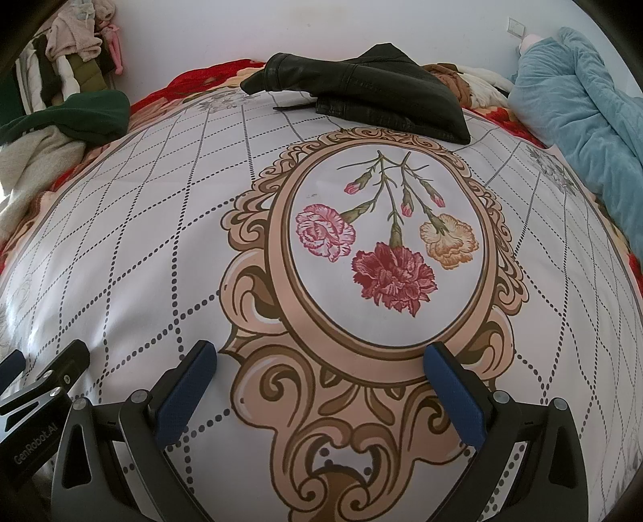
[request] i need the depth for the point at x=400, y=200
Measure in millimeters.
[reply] Around 191 millimeters.
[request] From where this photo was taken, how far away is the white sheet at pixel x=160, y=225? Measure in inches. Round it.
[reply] Somewhere near 6 inches.
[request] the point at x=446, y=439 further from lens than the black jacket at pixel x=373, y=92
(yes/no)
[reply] No.
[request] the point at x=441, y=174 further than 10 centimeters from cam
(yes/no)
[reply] Yes.
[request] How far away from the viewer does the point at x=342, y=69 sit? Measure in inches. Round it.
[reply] I'd estimate 11 inches.
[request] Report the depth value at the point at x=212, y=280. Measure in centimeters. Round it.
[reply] Roughly 14 centimeters.
